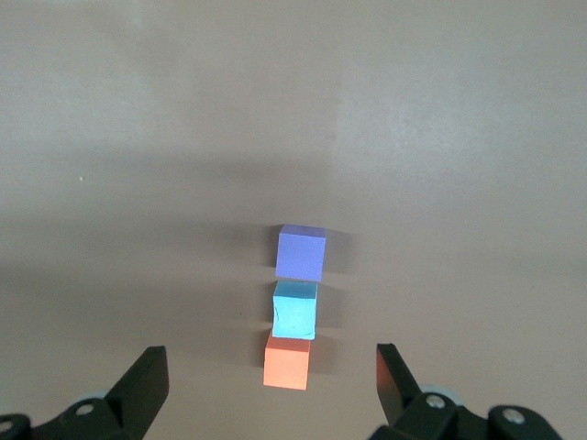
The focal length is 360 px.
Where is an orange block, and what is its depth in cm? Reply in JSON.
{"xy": [286, 355], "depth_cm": 49.4}
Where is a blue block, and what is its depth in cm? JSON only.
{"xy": [303, 243], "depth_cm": 45.7}
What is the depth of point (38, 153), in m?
0.524
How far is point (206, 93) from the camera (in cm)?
48.5
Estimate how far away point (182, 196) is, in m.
0.519
